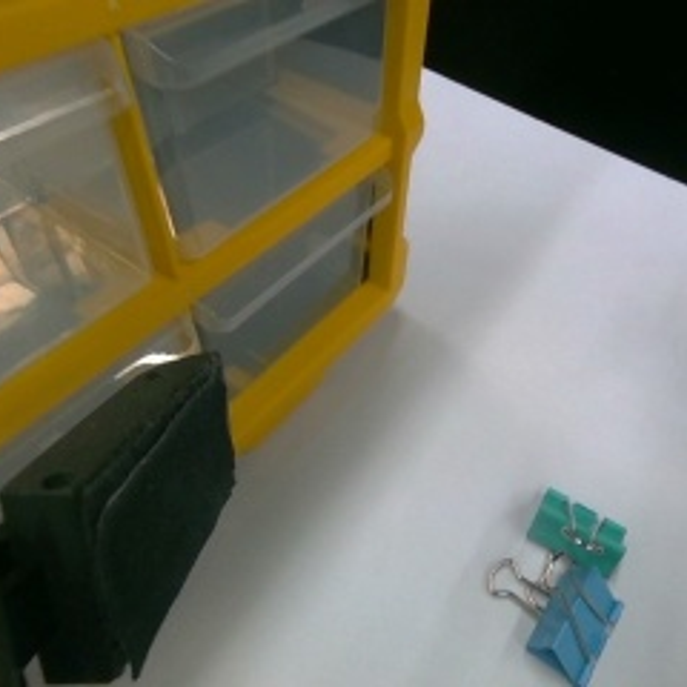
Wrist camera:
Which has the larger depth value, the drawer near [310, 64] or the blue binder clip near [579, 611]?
The blue binder clip is the more distant one.
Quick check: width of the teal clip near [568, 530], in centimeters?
About 2.3 cm across.
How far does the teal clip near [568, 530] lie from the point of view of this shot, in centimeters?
The teal clip near [568, 530] sits about 28.3 cm away.
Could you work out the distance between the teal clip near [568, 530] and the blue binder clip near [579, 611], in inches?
They're about 1.5 in apart.
